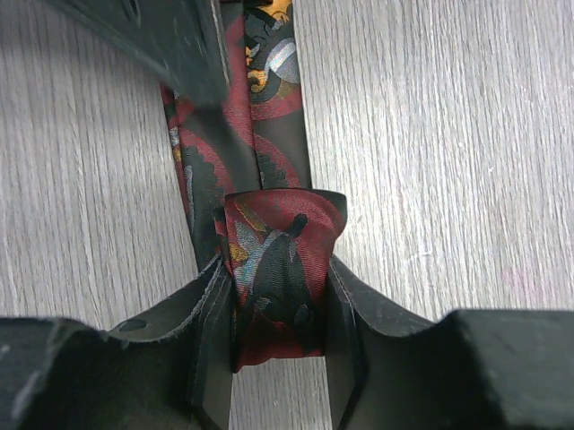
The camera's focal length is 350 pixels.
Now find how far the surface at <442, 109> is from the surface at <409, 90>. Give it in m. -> Estimated: 0.018 m.
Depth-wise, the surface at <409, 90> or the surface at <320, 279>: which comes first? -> It looks like the surface at <320, 279> is nearer.
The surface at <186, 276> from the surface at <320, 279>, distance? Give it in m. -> Close to 0.071 m.
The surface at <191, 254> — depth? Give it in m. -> Roughly 0.159 m.
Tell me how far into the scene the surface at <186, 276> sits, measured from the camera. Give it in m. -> Roughly 0.159 m from the viewpoint.
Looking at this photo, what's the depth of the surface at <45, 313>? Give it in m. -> About 0.156 m.
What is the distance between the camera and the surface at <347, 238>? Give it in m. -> About 0.161 m.
